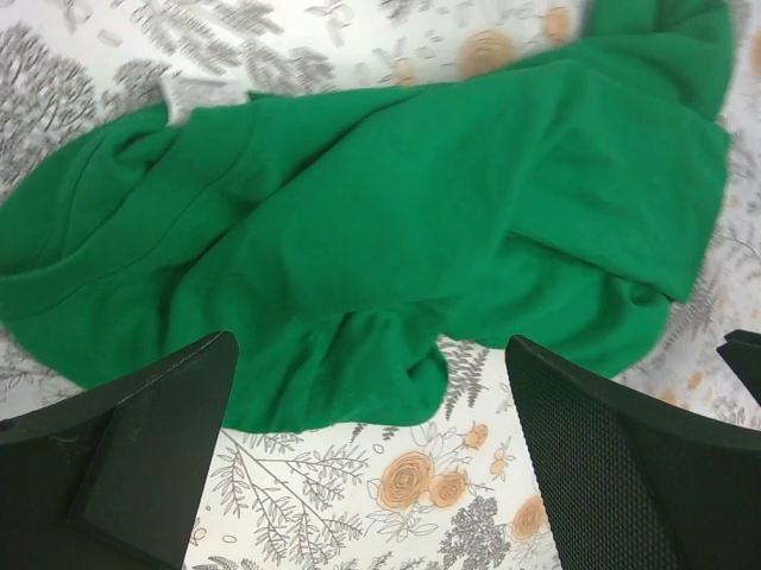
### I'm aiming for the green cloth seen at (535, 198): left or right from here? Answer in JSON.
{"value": "right"}

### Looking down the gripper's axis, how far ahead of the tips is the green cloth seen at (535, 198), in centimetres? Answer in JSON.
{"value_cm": 11.3}

